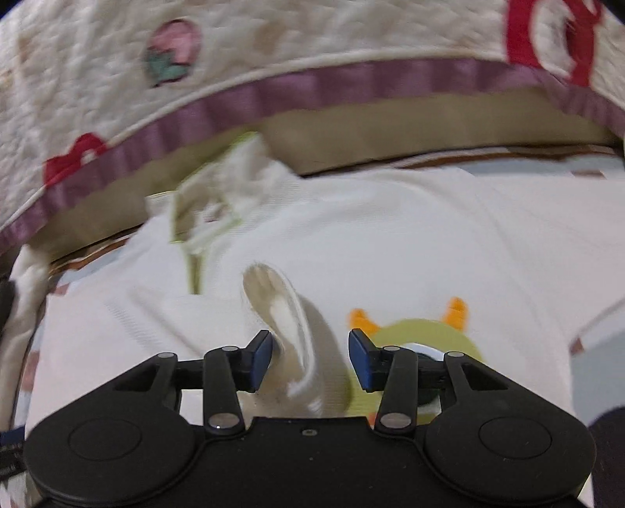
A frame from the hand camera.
- From where the camera is, is the purple ruffle seen at (274, 94) the more distant one compared to the spot at pixel (486, 325)? (Y/N)
- Y.
- Estimate how far from the lens the spot at pixel (372, 124) is.
- About 29.0 centimeters.
- Which of the spot at pixel (128, 146) and the spot at pixel (258, 349) is at the greater distance from the camera?
- The spot at pixel (128, 146).
- In this picture, how far from the camera is the spot at pixel (421, 113)?
- About 27.5 centimeters.
- Please report the distance between the lens and the spot at pixel (376, 140).
- About 30.6 centimeters.
- Guess how far the spot at pixel (184, 152) is from the lens.
- About 31.0 centimeters.
- Estimate the true distance between the spot at pixel (421, 113) and the spot at pixel (184, 152).
- About 28.7 centimeters.
